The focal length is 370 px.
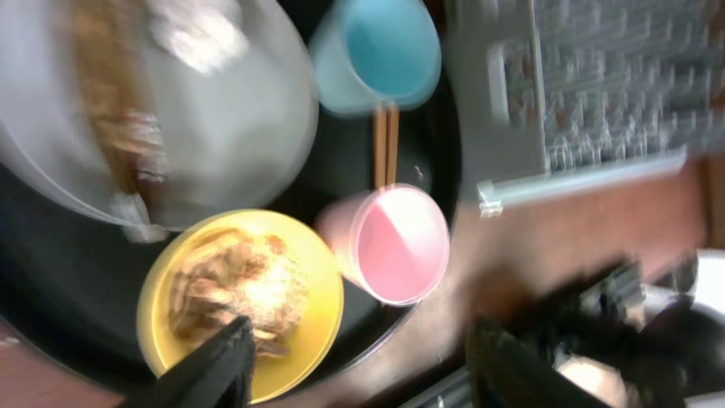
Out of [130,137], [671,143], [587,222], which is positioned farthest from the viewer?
[671,143]

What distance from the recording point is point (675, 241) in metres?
0.659

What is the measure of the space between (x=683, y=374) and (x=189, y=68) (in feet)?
1.565

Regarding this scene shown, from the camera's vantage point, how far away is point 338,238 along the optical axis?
256 mm

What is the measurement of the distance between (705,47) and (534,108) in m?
0.481

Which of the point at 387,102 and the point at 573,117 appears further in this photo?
the point at 573,117

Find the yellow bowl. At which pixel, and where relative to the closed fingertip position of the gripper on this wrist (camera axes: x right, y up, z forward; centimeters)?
[301, 351], offset (-4.3, -7.1, 16.7)

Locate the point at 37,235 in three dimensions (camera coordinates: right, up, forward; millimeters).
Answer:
(-190, -18, 213)

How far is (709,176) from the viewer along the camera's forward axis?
72.1cm

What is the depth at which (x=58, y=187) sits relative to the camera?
0.202 metres

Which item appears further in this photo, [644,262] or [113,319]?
[644,262]

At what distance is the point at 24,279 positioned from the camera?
20.8 centimetres

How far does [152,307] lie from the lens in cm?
20.5

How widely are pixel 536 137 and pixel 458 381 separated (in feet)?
0.797

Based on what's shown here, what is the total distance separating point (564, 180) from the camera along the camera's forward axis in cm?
43.2

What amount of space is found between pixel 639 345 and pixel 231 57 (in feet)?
1.488

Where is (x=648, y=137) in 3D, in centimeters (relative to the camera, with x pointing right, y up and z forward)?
(42.7, 10.1, 54.4)

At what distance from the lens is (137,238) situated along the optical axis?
0.239m
